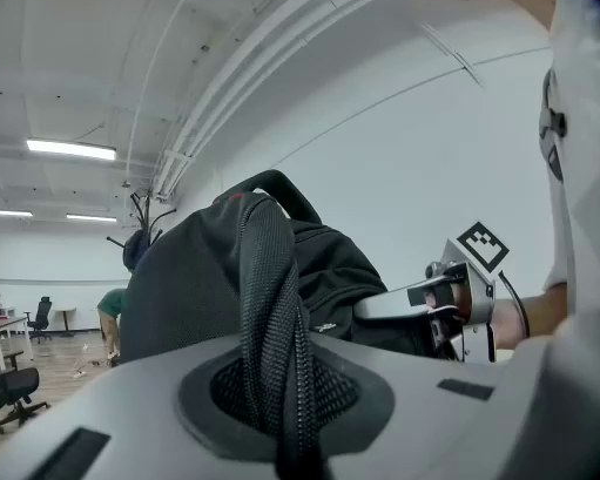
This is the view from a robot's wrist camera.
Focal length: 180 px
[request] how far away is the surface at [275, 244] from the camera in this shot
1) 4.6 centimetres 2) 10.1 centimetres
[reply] 2) 10.1 centimetres
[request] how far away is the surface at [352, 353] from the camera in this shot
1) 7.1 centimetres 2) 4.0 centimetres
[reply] 1) 7.1 centimetres
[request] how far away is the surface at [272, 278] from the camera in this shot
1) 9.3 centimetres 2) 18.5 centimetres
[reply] 1) 9.3 centimetres
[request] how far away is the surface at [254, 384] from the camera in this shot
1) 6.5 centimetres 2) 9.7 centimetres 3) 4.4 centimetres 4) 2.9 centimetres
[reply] 1) 6.5 centimetres
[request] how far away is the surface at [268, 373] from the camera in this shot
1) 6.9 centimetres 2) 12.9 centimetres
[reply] 1) 6.9 centimetres
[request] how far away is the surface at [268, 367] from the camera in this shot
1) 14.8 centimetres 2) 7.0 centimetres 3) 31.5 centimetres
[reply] 2) 7.0 centimetres
